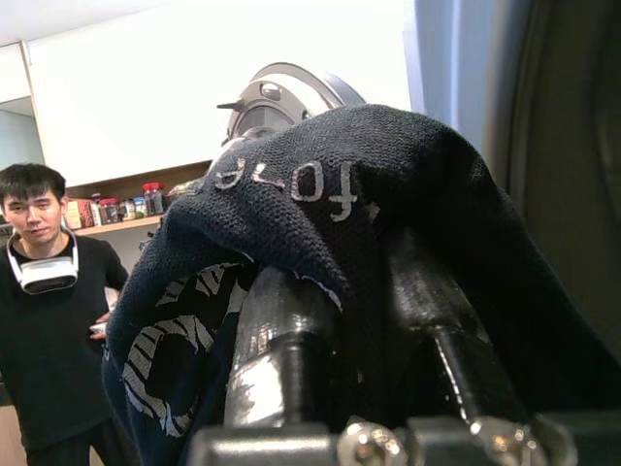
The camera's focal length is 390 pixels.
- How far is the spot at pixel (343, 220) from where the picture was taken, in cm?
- 6.3cm
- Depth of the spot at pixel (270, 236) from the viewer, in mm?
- 61mm
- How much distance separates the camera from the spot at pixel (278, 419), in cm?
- 6.3cm
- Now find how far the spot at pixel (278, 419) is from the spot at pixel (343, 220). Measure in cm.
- 3.4cm
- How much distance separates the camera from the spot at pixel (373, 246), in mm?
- 63mm
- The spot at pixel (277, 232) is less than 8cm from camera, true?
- yep
